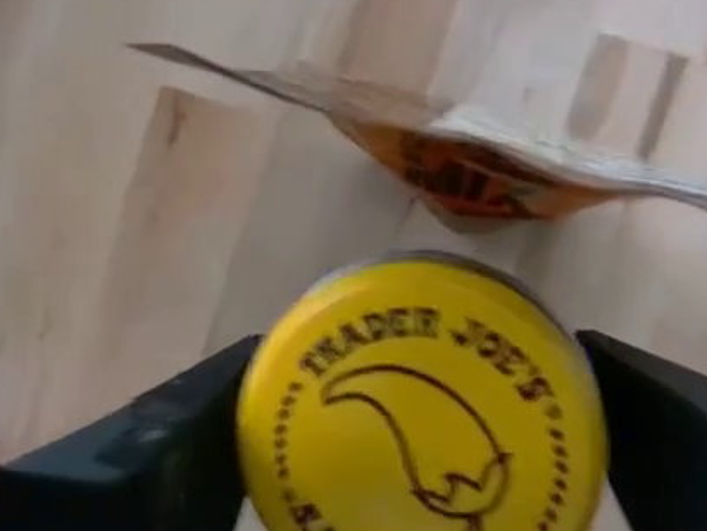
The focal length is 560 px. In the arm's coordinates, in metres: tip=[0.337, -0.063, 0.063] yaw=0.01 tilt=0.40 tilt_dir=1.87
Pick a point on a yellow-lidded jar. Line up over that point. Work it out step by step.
Yellow-lidded jar: pixel (421, 418)
Where the gripper would land: (415, 359)
Offset right in the image ≈ 0.002 m
Offset up in the image ≈ -0.001 m
Image right, in the arm's axes = (cos(yaw), sin(yaw)) = (cos(0.01), sin(0.01)) = (1.000, 0.010)
Image up, in the arm's axes = (-sin(yaw), cos(yaw)) = (-0.010, 1.000)
Move = offset right × image right + offset up × image up = 0.002 × (1.000, 0.010) + (-0.001) × (-0.010, 1.000) = (0.002, -0.001) m
Target = tip + move = (0.337, -0.063) + (0.002, -0.001) = (0.339, -0.064) m
Distance to move = √(0.002² + (-0.001)²) = 0.002 m
Lined up to begin with (within 0.02 m)? 0.002 < 0.02, so yes
